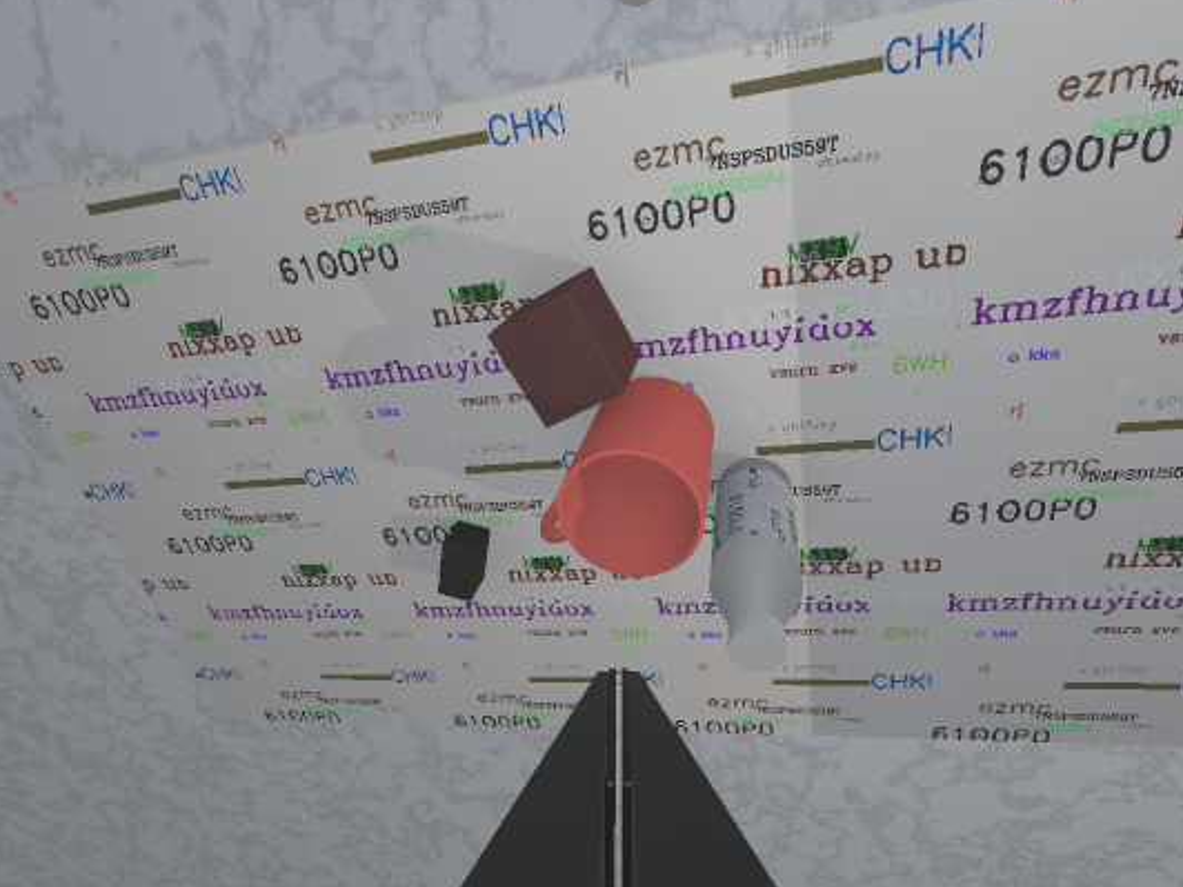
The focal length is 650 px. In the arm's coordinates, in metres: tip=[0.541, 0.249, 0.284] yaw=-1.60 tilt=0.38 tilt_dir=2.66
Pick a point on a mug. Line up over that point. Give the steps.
Mug: at (637, 492)
Where the gripper would land: (707, 295)
Error right in the picture ≈ -0.041 m
Error up in the picture ≈ -0.139 m
Picture right, in the arm's axes = (cos(yaw), sin(yaw)) = (cos(-1.60), sin(-1.60)) = (-0.029, -1.000)
Picture up, in the arm's axes = (-sin(yaw), cos(yaw)) = (1.000, -0.029)
Move = error right * picture right + error up * picture up = -0.041 * (-0.029, -1.000) + (-0.139) * (1.000, -0.029) = (-0.138, 0.045) m
Goal = tip + move = (0.541, 0.249) + (-0.138, 0.045) = (0.403, 0.294) m
Distance to move = sqrt((-0.138)^2 + 0.045^2) = 0.145 m
Lined up already (within 0.02 m)? 0.145 >= 0.02, so no
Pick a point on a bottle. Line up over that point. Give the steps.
Bottle: at (754, 561)
Where the gripper would land: (707, 295)
Error right in the picture ≈ 0.040 m
Error up in the picture ≈ -0.117 m
Picture right, in the arm's axes = (cos(yaw), sin(yaw)) = (cos(-1.60), sin(-1.60)) = (-0.029, -1.000)
Picture up, in the arm's axes = (-sin(yaw), cos(yaw)) = (1.000, -0.029)
Move = error right * picture right + error up * picture up = 0.040 * (-0.029, -1.000) + (-0.117) * (1.000, -0.029) = (-0.118, -0.037) m
Goal = tip + move = (0.541, 0.249) + (-0.118, -0.037) = (0.423, 0.212) m
Distance to move = sqrt((-0.118)^2 + (-0.037)^2) = 0.124 m
Lined up already (within 0.02 m)? 0.124 >= 0.02, so no
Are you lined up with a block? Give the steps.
Block: at (568, 347)
Where the gripper would land: (707, 295)
Error right in the picture ≈ -0.075 m
Error up in the picture ≈ -0.016 m
Picture right, in the arm's axes = (cos(yaw), sin(yaw)) = (cos(-1.60), sin(-1.60)) = (-0.029, -1.000)
Picture up, in the arm's axes = (-sin(yaw), cos(yaw)) = (1.000, -0.029)
Move = error right * picture right + error up * picture up = -0.075 * (-0.029, -1.000) + (-0.016) * (1.000, -0.029) = (-0.014, 0.075) m
Goal = tip + move = (0.541, 0.249) + (-0.014, 0.075) = (0.527, 0.324) m
Distance to move = sqrt((-0.014)^2 + 0.075^2) = 0.076 m
Lined up (within 0.02 m)? 0.076 >= 0.02, so no
